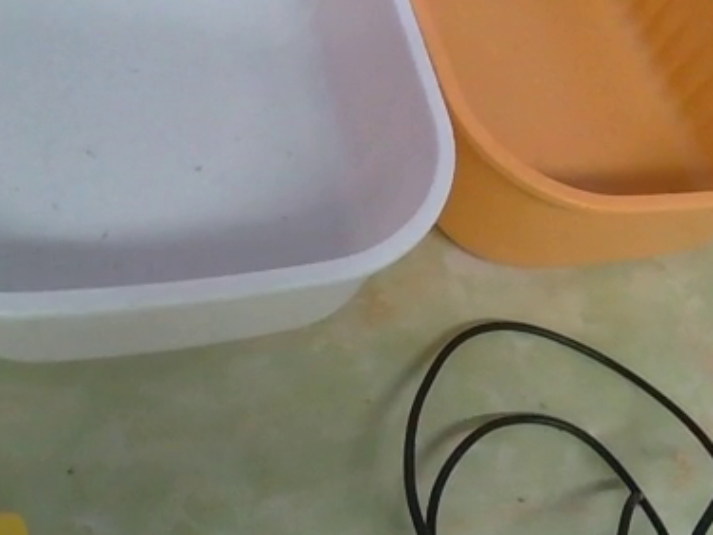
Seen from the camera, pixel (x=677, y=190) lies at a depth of 12.5 inches.
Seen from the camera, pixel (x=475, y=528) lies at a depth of 9.1 inches.
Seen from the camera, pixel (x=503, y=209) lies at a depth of 9.3 inches.
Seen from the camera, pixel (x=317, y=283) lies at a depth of 7.3 inches.
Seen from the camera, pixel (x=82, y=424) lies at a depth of 8.6 inches.
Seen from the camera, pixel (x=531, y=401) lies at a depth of 10.1 inches.
